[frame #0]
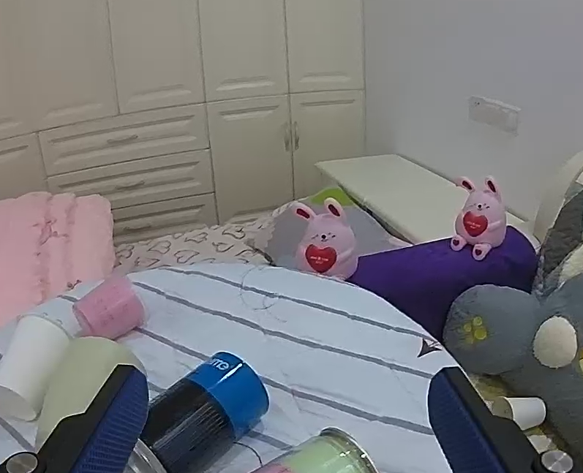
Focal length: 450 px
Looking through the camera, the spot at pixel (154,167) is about 2010 mm away.
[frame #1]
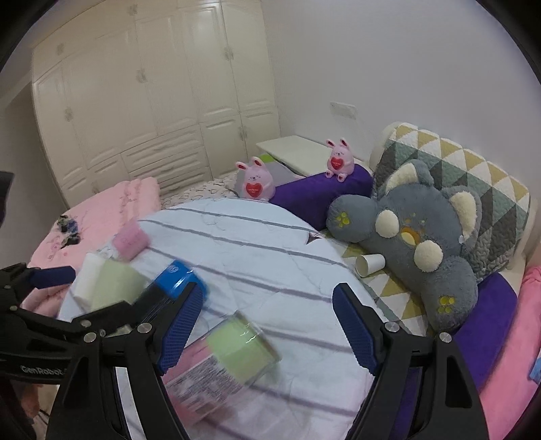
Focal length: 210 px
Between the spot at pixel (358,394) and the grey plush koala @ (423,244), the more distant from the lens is the grey plush koala @ (423,244).
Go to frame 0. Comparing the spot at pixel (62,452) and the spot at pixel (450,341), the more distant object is the spot at pixel (450,341).
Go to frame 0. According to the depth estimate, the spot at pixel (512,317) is 761 mm from the camera.
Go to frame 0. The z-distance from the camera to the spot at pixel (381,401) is 366 mm.
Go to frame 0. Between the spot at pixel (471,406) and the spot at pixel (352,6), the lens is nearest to the spot at pixel (471,406).
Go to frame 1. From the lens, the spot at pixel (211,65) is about 1352 mm away.
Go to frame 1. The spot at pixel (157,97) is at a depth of 1337 mm.
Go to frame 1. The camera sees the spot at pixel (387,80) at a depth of 680 mm.
